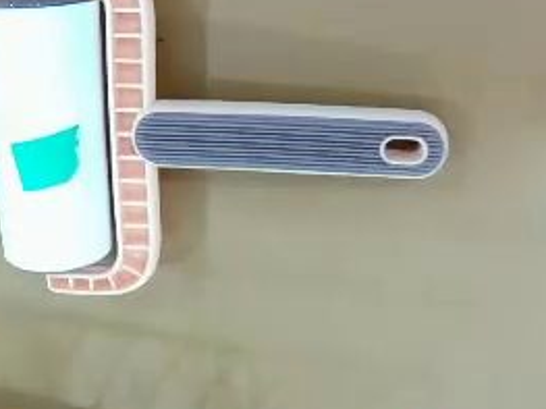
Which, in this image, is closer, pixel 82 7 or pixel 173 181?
pixel 82 7

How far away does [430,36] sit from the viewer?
254mm

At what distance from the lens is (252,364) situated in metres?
0.325

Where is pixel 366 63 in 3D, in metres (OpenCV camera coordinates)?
(0.033, -0.050, 0.263)

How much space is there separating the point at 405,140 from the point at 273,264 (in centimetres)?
8.3

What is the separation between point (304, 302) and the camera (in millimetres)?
307

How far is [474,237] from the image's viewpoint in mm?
279

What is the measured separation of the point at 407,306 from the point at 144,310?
0.115 metres

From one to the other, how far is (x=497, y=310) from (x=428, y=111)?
0.281ft

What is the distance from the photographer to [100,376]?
0.348 m

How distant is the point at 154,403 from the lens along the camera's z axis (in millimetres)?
348

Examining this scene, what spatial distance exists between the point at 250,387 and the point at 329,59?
0.151m

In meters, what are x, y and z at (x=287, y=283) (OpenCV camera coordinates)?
(0.006, 0.032, 0.305)

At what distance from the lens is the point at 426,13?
0.251 m

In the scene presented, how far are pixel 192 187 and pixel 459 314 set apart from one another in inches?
4.66

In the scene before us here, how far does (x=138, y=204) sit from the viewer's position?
26.7cm

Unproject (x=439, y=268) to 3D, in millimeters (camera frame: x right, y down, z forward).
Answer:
(65, 25, 288)

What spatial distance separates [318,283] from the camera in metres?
0.302

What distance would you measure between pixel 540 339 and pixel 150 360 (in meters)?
0.172

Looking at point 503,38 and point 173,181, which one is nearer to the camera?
point 503,38

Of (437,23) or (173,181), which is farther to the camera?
(173,181)
